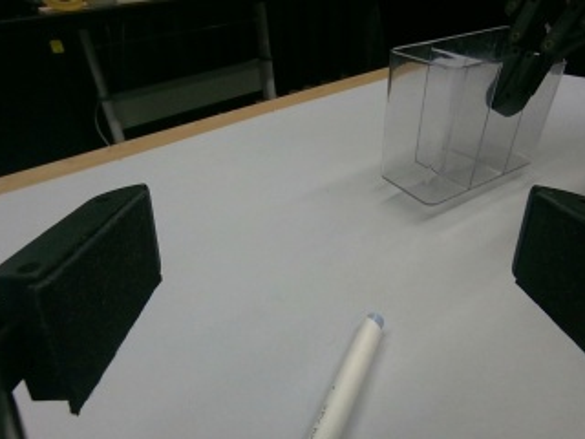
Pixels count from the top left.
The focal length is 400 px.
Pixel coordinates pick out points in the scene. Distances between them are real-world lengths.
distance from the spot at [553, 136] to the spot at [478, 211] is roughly 187 mm
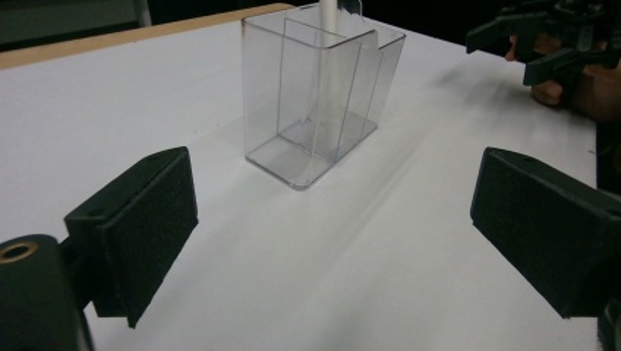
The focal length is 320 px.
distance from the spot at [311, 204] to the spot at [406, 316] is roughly 93 mm
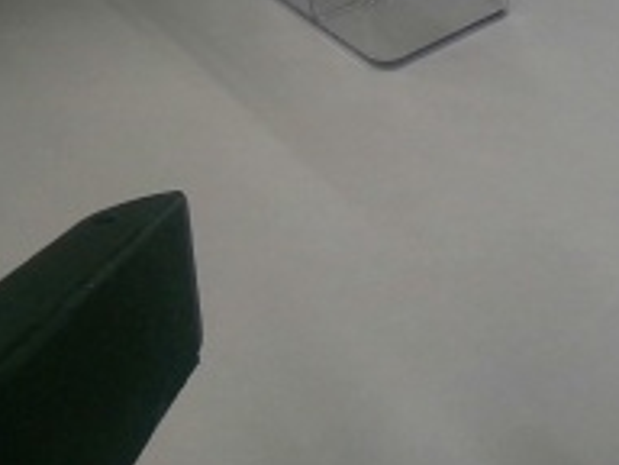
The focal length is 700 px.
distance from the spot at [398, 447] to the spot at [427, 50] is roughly 142 mm
